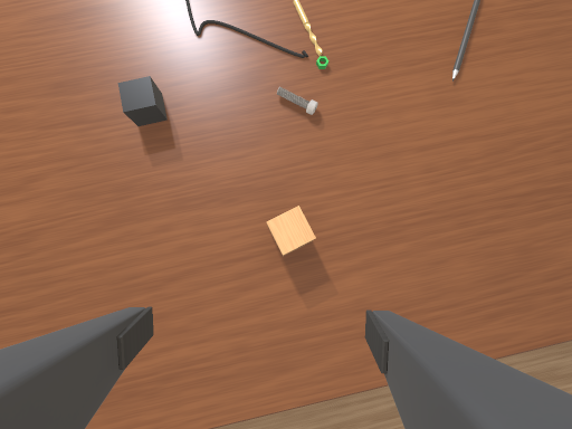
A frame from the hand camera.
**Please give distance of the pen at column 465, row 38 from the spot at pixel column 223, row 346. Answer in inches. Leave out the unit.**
18.2

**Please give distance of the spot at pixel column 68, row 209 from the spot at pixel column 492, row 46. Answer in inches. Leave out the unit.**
21.5

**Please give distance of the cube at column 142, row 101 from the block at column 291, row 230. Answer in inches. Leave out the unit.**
8.4

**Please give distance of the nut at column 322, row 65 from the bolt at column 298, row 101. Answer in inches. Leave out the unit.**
2.2

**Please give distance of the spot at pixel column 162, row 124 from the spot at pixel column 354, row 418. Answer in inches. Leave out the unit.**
22.0

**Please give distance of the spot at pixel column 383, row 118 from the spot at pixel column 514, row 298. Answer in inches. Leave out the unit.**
9.8

